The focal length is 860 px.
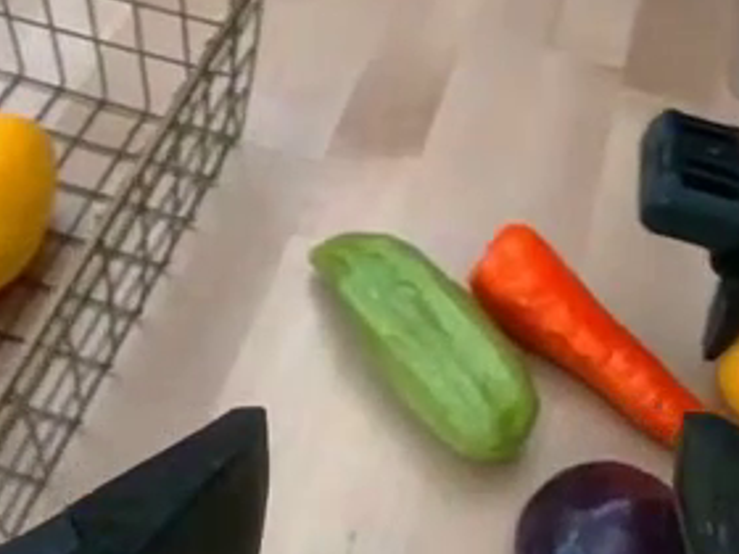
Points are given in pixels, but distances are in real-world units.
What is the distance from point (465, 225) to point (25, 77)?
0.258 meters

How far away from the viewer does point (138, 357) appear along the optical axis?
0.390 metres

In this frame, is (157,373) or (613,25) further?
(613,25)

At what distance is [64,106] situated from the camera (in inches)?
18.56

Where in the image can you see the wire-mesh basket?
(143, 109)

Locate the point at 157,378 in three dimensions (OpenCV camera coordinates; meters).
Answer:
(-0.096, 0.046, 0.385)

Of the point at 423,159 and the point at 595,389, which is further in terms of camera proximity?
the point at 423,159

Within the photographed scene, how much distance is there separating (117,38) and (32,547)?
1.563 ft

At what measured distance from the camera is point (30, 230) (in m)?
0.379

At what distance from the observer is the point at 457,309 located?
363 mm

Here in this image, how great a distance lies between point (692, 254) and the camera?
0.440 meters

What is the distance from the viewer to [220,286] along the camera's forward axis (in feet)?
1.356

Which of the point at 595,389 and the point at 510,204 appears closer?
the point at 595,389

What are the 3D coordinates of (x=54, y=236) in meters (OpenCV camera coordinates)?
(-0.155, -0.020, 0.422)

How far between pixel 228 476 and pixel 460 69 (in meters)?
0.441

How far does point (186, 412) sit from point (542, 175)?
0.226 meters

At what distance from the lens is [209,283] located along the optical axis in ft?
1.358

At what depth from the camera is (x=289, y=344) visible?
398mm
